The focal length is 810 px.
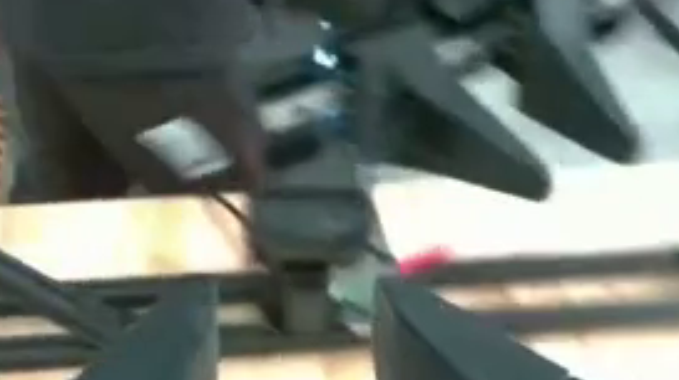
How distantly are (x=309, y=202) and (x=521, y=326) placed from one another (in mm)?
210

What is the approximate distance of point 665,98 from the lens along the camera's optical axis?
249.0cm

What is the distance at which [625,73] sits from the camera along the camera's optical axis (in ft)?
8.500

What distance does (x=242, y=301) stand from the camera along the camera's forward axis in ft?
2.125

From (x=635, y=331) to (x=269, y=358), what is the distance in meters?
0.291

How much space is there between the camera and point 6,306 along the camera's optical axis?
0.616 metres

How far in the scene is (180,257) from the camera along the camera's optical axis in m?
0.690

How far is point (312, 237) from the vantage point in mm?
559

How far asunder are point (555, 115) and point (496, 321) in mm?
363

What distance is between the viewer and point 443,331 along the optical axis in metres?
0.088

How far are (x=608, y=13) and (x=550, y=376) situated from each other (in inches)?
10.97

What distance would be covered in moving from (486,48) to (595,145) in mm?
54

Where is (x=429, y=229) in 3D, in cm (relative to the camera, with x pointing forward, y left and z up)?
(73.9, -7.7, -3.5)

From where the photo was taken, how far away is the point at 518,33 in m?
0.322

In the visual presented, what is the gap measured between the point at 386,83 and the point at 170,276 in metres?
0.397

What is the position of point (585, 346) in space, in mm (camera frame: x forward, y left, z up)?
(660, -189, -121)

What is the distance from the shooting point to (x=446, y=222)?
747 mm

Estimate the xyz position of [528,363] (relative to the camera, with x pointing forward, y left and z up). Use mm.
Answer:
(81, -18, -17)
